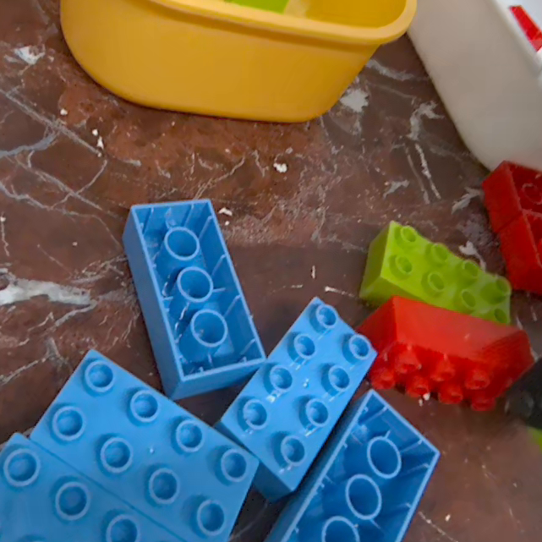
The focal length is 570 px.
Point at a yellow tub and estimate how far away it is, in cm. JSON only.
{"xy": [183, 52], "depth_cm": 22.8}
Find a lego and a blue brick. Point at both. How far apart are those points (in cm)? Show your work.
Lego: at (283, 414), depth ~ 19.2 cm
Blue brick: at (199, 320), depth ~ 19.9 cm
Offset across the image ~ 4.1 cm
Depth offset = 19.9 - 19.2 = 0.7 cm
Straight-line distance = sqrt(offset across the image**2 + depth offset**2) = sqrt(4.1**2 + 0.7**2) = 4.2 cm
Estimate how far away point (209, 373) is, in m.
0.184
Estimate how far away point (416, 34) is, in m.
0.358
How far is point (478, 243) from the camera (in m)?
0.301
